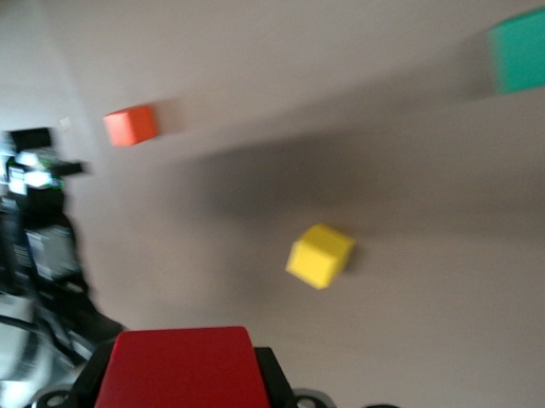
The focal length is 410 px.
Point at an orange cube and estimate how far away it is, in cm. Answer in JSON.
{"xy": [132, 127], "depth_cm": 59.8}
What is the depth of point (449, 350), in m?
0.467
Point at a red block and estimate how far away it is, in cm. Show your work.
Location: (176, 385)
Edge pixels: (96, 397), (268, 397)
Apparent size = 268 - 96 = 172 px
True size: about 4.9 cm
Depth = focal length * true size / apparent size = 410 * 4.9 / 172 = 11.7 cm
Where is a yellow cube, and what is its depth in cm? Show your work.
Location: (319, 256)
Edge pixels: (305, 283), (333, 227)
Apparent size = sqrt((333 - 305)^2 + (283 - 227)^2) = 63 px
True size: about 7.6 cm
Depth = focal length * true size / apparent size = 410 * 7.6 / 63 = 49.5 cm
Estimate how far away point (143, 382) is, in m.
0.123
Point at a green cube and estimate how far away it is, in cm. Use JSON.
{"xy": [523, 51], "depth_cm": 27.4}
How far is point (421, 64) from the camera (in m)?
0.361
